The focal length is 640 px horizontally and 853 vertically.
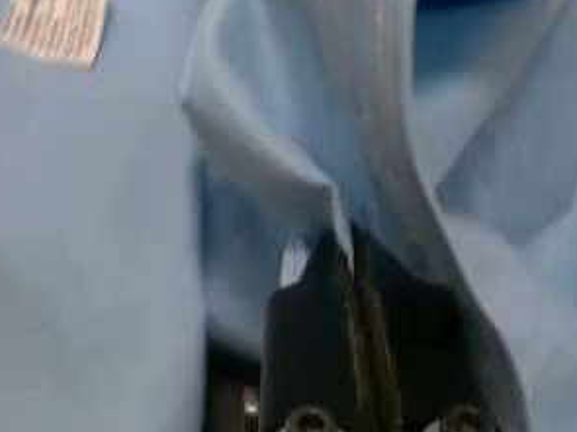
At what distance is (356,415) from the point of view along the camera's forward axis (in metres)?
0.099

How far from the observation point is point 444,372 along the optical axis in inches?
4.20

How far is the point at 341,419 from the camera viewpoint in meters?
0.098

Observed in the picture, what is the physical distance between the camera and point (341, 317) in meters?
0.119

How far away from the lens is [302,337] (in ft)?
0.377

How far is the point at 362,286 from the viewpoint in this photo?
0.126m
